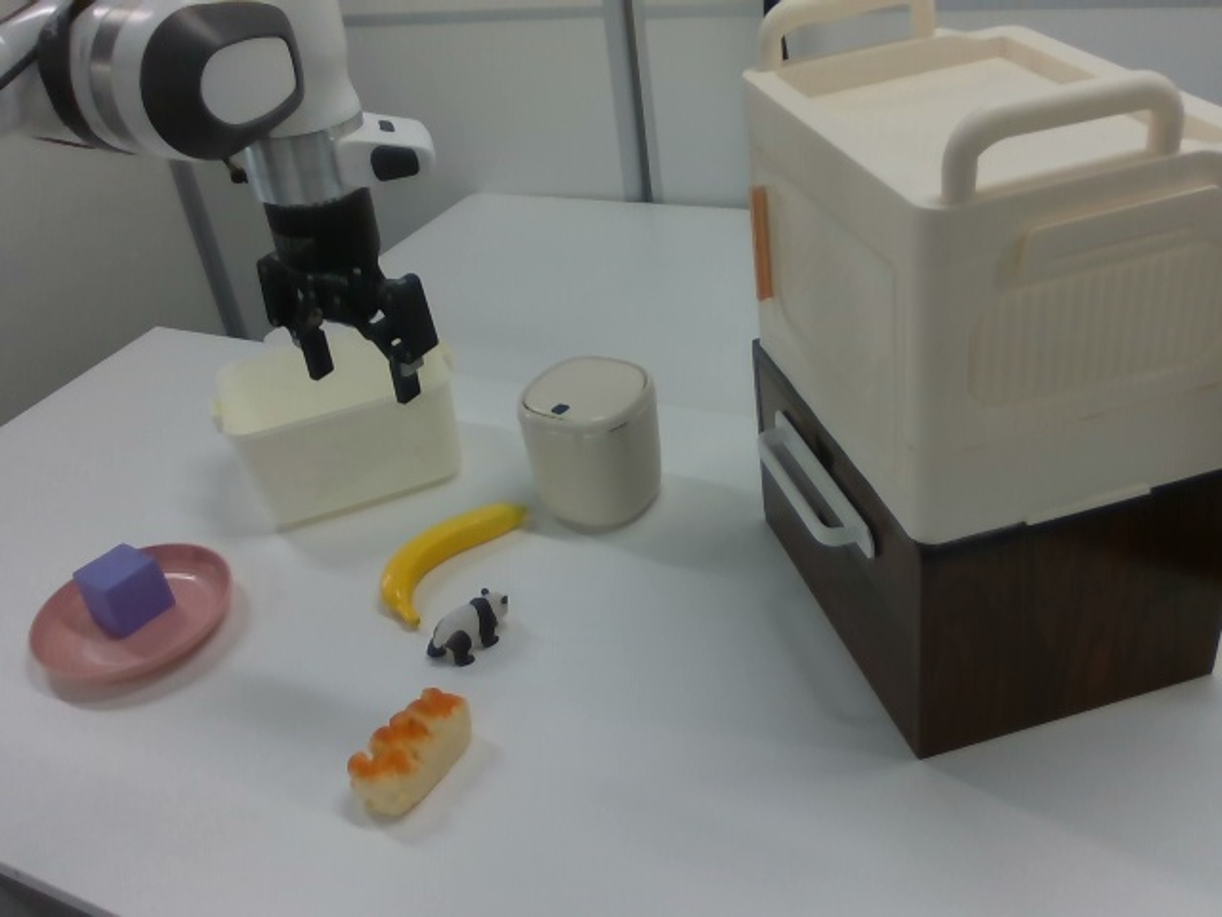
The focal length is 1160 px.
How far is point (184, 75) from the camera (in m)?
0.66
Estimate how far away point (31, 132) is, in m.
0.72
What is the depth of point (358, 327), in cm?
85.8
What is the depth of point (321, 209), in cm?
81.8
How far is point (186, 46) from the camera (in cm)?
65.8
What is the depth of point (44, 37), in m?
0.69
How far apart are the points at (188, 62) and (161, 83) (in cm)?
1.9
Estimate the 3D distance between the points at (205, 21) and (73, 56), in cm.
8.4
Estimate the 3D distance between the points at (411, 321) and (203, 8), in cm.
25.1
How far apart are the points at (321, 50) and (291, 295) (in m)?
0.22
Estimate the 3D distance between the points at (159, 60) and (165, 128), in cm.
3.8
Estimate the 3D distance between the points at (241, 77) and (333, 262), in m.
0.16
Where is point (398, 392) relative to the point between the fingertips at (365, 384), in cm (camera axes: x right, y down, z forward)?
3.2, 0.8, -3.6
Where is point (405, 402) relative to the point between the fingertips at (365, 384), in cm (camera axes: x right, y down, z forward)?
3.7, 1.5, -2.9
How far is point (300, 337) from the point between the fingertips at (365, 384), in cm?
6.2
